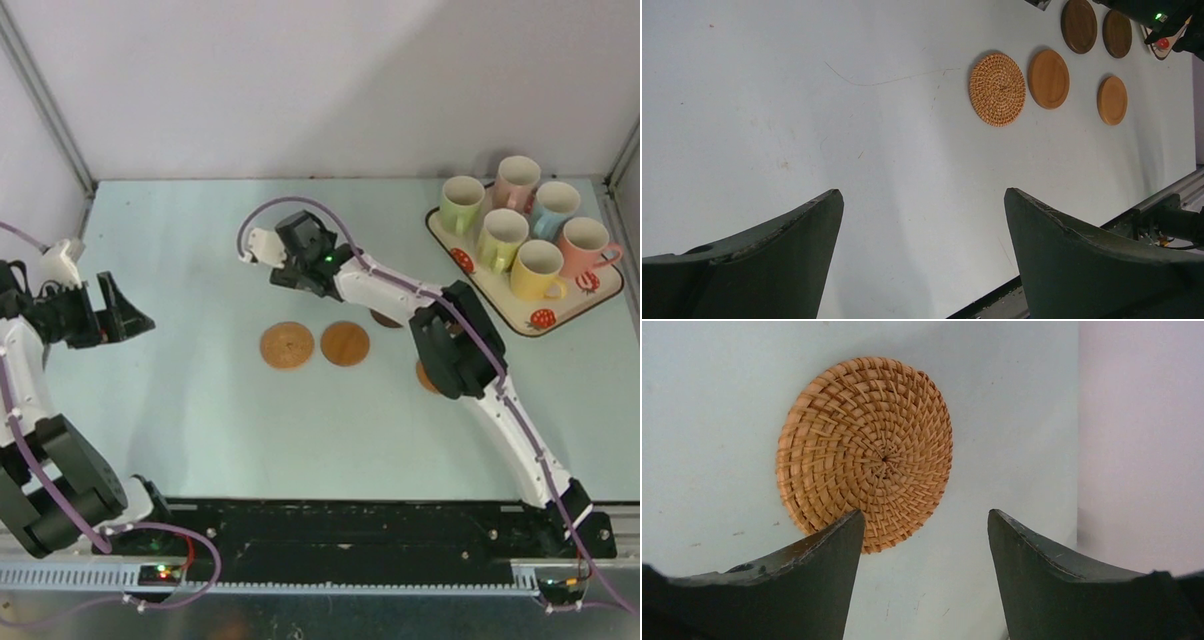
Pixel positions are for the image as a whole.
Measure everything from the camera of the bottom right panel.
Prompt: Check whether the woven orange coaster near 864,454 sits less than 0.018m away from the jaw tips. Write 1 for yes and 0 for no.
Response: 0

